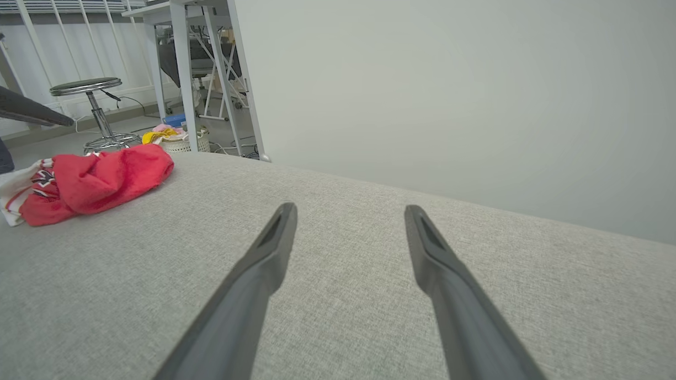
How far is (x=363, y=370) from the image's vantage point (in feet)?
0.470

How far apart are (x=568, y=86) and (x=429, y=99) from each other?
0.663 feet

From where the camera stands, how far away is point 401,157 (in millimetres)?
572

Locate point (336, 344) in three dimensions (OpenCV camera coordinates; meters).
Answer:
(-0.001, 0.089, 0.157)

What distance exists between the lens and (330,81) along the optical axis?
1.906ft

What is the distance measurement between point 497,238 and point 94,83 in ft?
6.243

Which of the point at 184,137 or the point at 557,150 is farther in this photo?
the point at 184,137

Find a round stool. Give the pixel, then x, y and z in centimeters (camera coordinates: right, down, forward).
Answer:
(88, 88), at (-129.0, -52.5, 135.7)

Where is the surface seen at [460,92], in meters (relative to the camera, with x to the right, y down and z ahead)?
(0.209, -0.166, 0.455)

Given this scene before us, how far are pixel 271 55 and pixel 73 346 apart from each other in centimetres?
62.8

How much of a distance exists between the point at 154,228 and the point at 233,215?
3.10 inches

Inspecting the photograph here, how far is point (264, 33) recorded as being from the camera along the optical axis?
61.7cm

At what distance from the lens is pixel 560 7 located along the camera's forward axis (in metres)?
0.341

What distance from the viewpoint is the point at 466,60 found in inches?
16.89

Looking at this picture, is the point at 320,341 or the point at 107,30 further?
the point at 107,30

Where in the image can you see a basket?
[179, 145]

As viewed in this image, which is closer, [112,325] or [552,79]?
[112,325]

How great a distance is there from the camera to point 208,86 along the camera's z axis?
252.7cm

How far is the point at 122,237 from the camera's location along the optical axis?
266mm
